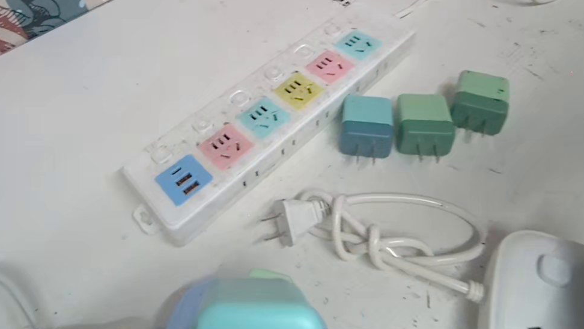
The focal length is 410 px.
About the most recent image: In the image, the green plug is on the right.
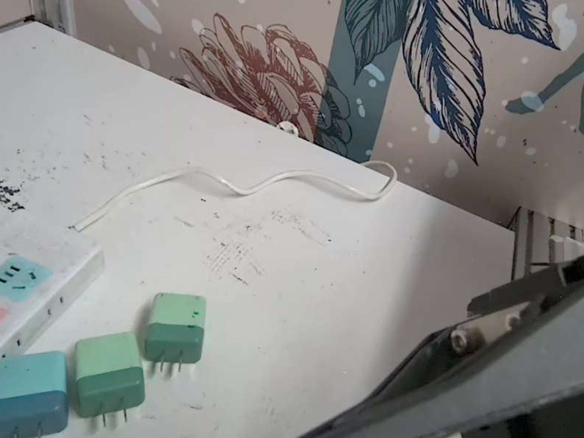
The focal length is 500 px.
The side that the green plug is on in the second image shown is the left.
